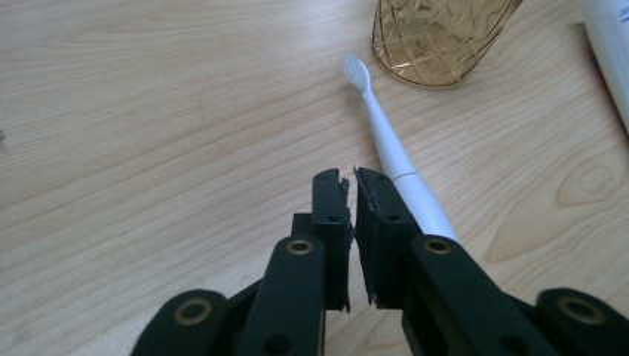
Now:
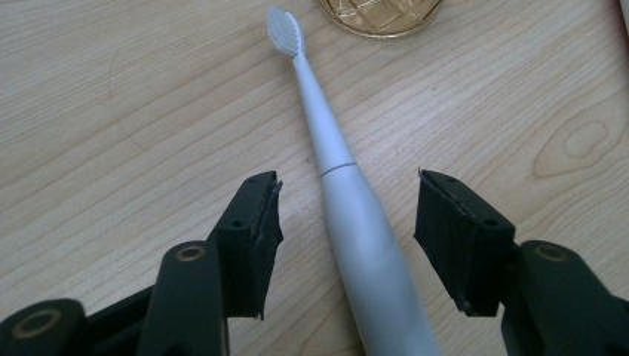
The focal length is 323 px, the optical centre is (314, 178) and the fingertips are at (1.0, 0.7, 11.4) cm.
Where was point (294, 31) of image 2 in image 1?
[365, 72]
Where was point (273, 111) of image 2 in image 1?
[340, 134]
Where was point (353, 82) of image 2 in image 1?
[405, 118]
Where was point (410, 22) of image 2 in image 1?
[450, 79]
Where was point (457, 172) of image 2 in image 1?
[495, 195]
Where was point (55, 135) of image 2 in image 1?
[150, 134]
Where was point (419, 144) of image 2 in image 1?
[462, 170]
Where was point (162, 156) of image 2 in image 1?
[244, 159]
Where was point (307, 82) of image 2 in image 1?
[376, 110]
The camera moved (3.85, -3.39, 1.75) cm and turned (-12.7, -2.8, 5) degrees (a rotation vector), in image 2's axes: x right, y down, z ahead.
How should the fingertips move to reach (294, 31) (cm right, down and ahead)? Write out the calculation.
In image 1: (365, 72)
Lens distortion: small
With the camera's turn undone = (365, 72) rotated by (12.7, 2.8, -5) degrees = (374, -22)
Shift in x = 374 - 294 = 80 px
Pixels from centre = 374 - 314 = 60 px
Depth = (focal length × move right - pixels from centre × move ahead) / shift = (323 × 3.85 - 60 × 1.75) / 80 = (1243.55 - 105) / 80 = 1138.55 / 80 = 14.2 cm
Right of the camera = (x - centre x) × depth / focal length = (294 - 314) × 14.2 / 323 = -0.9 cm
Down from the camera = (y - centre y) × depth / focal length = (31 - 178) × 14.2 / 323 = -6.5 cm
From the fingertips = (right, down, depth) - fingertips = (-0.9, -6.5, 14.2) - (1.0, 0.7, 11.4) = (-1.9, -7.2, 2.8) cm
Between the fingers? no
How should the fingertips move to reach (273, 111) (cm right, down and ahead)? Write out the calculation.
In image 1: (340, 134)
Lens distortion: small
With the camera's turn undone = (340, 134) rotated by (12.7, 2.8, -5) degrees = (351, 54)
Shift in x = 351 - 273 = 78 px
Pixels from centre = 351 - 314 = 37 px
Depth = (focal length × move right - pixels from centre × move ahead) / shift = (323 × 3.85 - 37 × 1.75) / 78 = (1243.55 - 64.75) / 78 = 1178.8 / 78 = 15.1 cm
Right of the camera = (x - centre x) × depth / focal length = (273 - 314) × 15.1 / 323 = -1.9 cm
Down from the camera = (y - centre y) × depth / focal length = (111 - 178) × 15.1 / 323 = -3.1 cm
From the fingertips = (right, down, depth) - fingertips = (-1.9, -3.1, 15.1) - (1.0, 0.7, 11.4) = (-2.9, -3.8, 3.7) cm
Between the fingers? no
